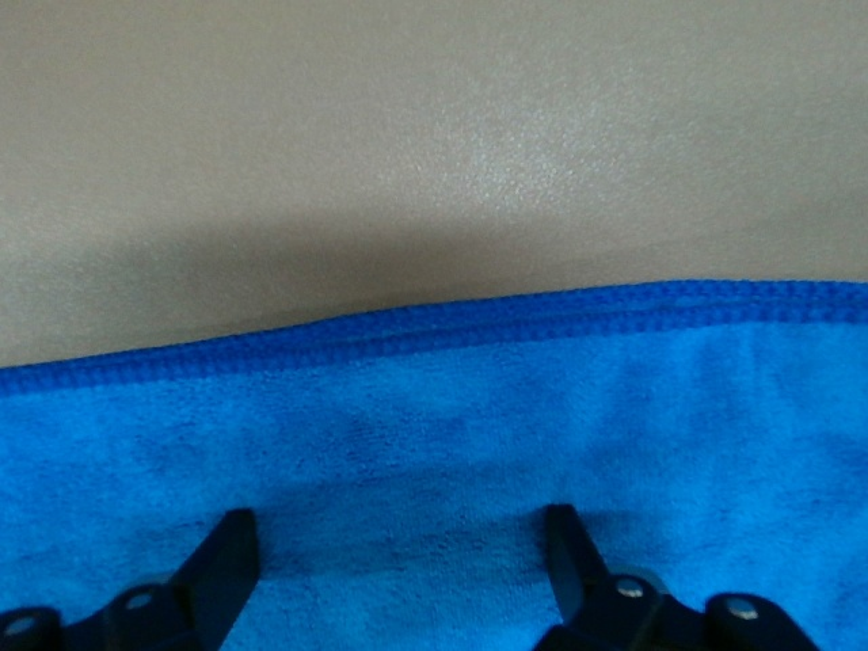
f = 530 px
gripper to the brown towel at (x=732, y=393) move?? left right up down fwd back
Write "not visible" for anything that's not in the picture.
not visible
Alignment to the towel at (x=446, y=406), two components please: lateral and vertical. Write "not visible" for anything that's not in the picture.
1.3 centimetres to the right and 4.2 centimetres up in the gripper frame.
